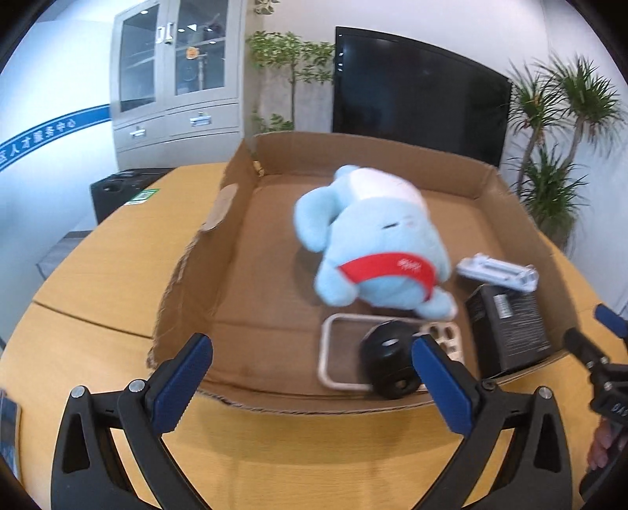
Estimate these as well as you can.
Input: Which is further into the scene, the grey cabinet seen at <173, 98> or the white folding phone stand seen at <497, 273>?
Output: grey cabinet
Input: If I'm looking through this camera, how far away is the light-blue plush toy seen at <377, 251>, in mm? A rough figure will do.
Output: 185
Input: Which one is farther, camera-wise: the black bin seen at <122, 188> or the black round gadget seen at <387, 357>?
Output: black bin
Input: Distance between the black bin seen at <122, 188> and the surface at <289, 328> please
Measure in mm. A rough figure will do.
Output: 998
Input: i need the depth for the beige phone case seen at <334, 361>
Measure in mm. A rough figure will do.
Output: 208
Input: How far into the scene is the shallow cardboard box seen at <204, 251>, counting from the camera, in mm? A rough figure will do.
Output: 226
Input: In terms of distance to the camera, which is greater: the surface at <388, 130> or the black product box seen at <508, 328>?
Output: surface at <388, 130>
